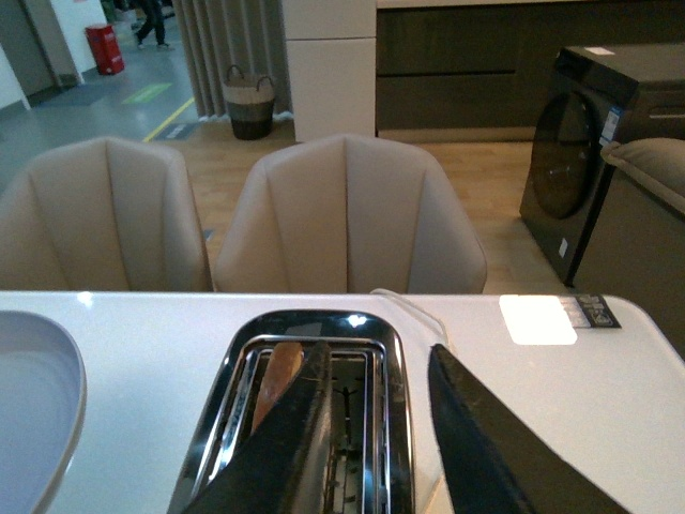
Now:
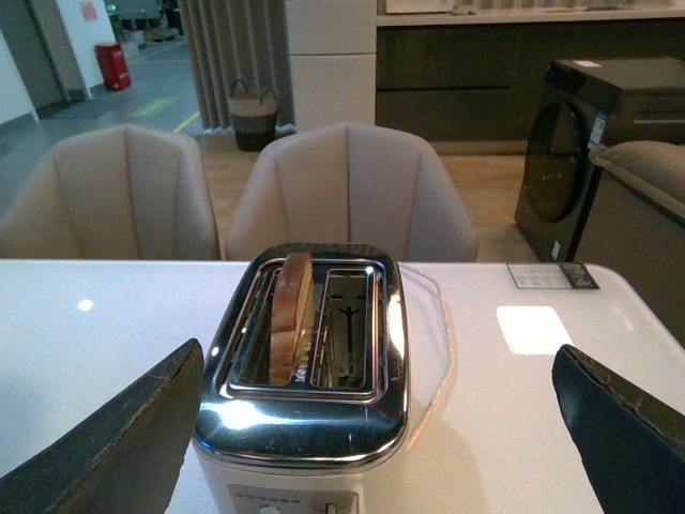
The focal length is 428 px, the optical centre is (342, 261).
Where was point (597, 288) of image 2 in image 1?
[619, 327]
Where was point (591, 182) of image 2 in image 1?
[602, 180]
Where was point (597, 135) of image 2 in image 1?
[610, 130]
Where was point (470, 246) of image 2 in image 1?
[478, 272]
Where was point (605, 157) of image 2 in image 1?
[618, 156]
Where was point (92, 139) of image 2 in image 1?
[70, 154]
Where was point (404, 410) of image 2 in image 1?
out of view
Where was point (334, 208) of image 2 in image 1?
[332, 227]
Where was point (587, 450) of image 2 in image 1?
on the gripper
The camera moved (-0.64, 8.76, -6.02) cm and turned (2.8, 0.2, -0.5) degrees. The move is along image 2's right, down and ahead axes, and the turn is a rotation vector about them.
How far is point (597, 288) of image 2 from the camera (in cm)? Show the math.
In image 1: (619, 327)
Lens distortion: small
Without the rotation = (619, 327) rotated by (-2.8, -0.2, 0.5) degrees = (619, 351)
Disparity in y = 351 - 288 = 63 px
Pixels from centre = 351 - 261 = 90 px
Depth = (focal length · move down - pixels from centre · move ahead) / disparity = (428 · 8.76 - 90 · (-6.02)) / 63 = (3749.28 - (-541.8)) / 63 = 4291.08 / 63 = 68.1 cm
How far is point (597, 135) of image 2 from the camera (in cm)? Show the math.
In image 1: (610, 130)
Lens distortion: small
Without the rotation = (610, 130) rotated by (-2.8, -0.2, 0.5) degrees = (605, 155)
Disparity in y = 155 - 135 = 20 px
Pixels from centre = 155 - 261 = -106 px
Depth = (focal length · move down - pixels from centre · move ahead) / disparity = (428 · 8.76 - (-106) · (-6.02)) / 20 = (3749.28 - 638.12) / 20 = 3111.16 / 20 = 155.6 cm
